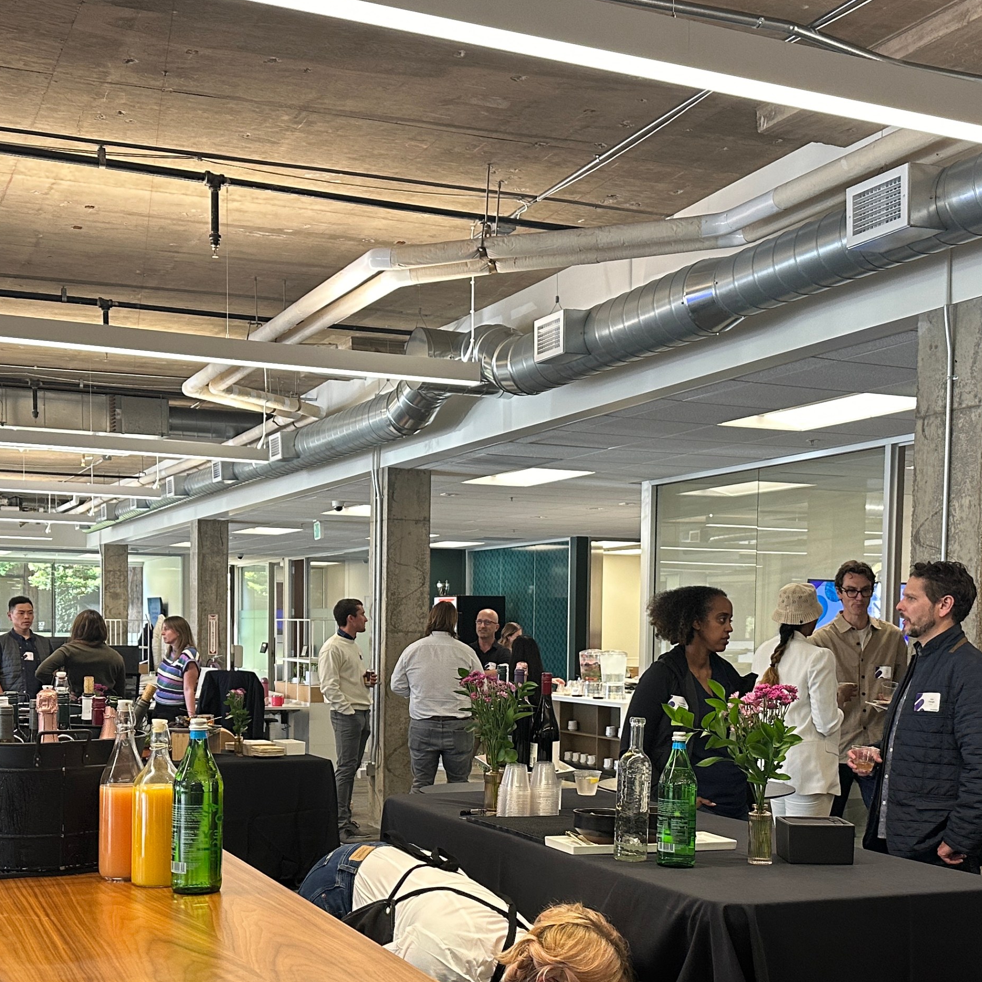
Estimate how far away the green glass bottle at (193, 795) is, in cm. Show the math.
Edge pixels: (200, 717), (196, 894)
Physical size ≈ 26.1 cm
Apparent size = √((200 - 196)² + (894 - 717)²) = 177 px
Focal length ≈ 1420 px
Depth = focal length × physical size / apparent size = 1420 × 26.1 / 177 = 209.4 cm
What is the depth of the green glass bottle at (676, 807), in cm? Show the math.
Edge pixels: (676, 730), (676, 867)
Physical size ≈ 28.6 cm
Apparent size = 867 - 730 = 137 px
Depth = focal length × physical size / apparent size = 1420 × 28.6 / 137 = 296.4 cm
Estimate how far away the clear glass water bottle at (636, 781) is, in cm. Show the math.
Edge pixels: (635, 717), (632, 862)
Physical size ≈ 31.4 cm
Apparent size = √((635 - 632)² + (862 - 717)²) = 145 px
Depth = focal length × physical size / apparent size = 1420 × 31.4 / 145 = 307.5 cm
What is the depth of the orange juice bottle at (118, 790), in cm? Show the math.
Edge pixels: (129, 700), (110, 879)
Physical size ≈ 27.6 cm
Apparent size = √((129 - 110)² + (879 - 700)²) = 180 px
Depth = focal length × physical size / apparent size = 1420 × 27.6 / 180 = 217.7 cm
